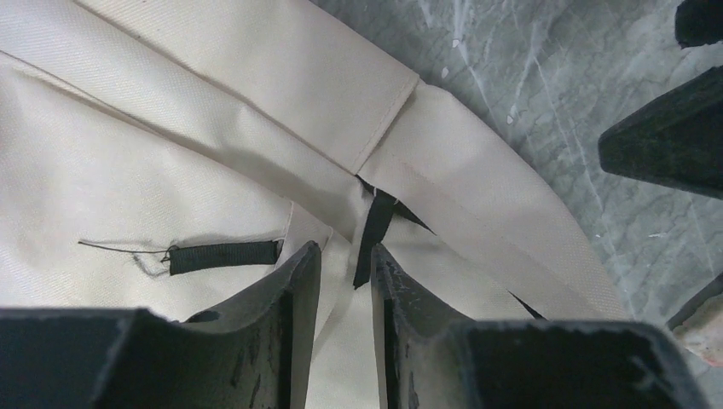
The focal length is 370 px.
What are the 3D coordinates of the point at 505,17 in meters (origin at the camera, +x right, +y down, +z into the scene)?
(0.063, -0.083, 0.159)

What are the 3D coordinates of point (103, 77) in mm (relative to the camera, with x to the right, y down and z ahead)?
(-101, -51, 143)

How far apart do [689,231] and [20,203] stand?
28.5cm

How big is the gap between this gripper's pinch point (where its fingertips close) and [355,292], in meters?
0.036

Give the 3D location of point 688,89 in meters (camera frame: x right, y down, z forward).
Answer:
(0.068, -0.024, 0.075)

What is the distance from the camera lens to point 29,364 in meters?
0.031

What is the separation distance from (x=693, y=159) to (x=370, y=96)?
0.349 ft

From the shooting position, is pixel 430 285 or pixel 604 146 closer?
pixel 604 146

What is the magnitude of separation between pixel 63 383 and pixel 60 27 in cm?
15.9

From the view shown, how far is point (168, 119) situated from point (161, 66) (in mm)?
20

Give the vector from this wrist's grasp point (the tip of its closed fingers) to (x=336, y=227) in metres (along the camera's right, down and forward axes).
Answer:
(-0.005, -0.008, 0.017)

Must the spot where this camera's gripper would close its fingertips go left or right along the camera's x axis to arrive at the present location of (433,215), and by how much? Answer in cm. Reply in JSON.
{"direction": "right", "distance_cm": 3.6}

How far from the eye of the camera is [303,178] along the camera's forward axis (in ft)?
0.531

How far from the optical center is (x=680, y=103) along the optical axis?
2.95 inches

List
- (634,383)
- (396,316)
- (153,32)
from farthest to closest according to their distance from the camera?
(153,32), (396,316), (634,383)

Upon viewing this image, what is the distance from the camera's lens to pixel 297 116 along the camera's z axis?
15.5cm

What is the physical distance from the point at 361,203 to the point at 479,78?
0.078 m

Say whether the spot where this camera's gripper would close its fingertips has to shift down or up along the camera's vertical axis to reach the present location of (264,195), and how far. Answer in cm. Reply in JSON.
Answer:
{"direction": "up", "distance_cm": 2.2}

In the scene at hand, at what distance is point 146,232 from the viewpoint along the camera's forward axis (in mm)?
155

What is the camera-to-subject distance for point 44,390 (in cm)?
3.0

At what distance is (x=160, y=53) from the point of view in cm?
14.5

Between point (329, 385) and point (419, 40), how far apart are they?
171 mm

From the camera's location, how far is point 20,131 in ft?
0.464

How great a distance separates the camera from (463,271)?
0.170 meters

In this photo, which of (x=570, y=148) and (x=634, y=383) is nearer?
(x=634, y=383)

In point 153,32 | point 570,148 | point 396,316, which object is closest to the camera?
point 396,316

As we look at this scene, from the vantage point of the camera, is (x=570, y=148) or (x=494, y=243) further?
(x=570, y=148)
